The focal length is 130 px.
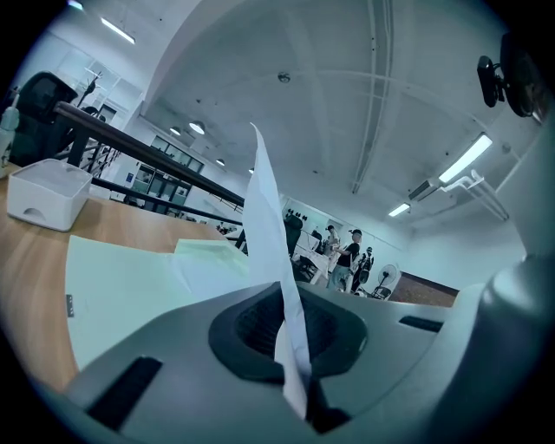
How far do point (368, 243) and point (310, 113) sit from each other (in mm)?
5257

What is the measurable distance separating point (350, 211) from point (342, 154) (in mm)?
2602

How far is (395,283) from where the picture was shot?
405.0 cm

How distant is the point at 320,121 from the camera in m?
2.85

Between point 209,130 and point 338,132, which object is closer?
point 338,132

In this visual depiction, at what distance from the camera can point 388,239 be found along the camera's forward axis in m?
4.67

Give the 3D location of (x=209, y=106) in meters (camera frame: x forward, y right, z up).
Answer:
(3.326, -2.383, 3.924)

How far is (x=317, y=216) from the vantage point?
6.17m

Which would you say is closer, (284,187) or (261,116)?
(261,116)

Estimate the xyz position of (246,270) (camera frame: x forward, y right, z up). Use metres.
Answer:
(0.506, -0.131, -0.206)

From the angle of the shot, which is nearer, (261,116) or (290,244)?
(290,244)

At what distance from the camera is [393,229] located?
4.64 metres

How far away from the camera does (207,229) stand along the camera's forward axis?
0.74m

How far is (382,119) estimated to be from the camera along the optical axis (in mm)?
1762

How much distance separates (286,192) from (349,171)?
2943mm

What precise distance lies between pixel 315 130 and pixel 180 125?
5579mm

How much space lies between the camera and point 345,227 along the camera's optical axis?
5.58m
